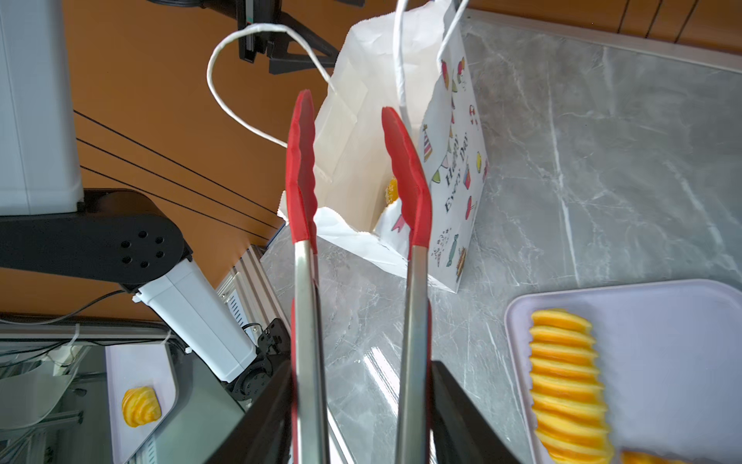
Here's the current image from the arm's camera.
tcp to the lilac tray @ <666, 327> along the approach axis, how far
Something like 14.7 centimetres.

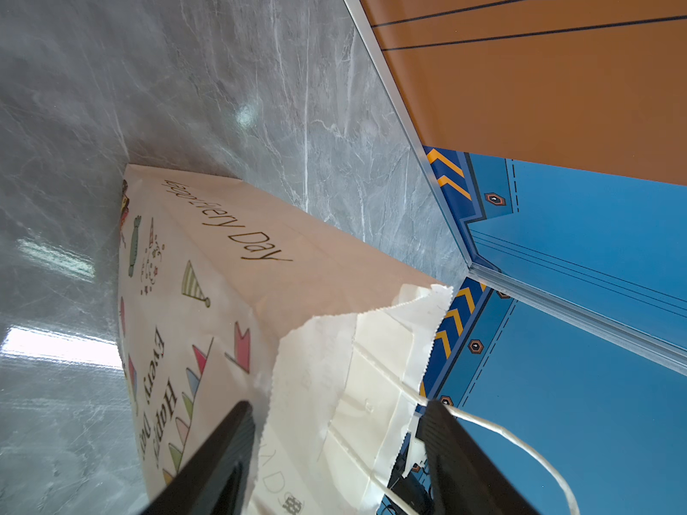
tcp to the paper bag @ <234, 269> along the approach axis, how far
Something like 4.8 centimetres.

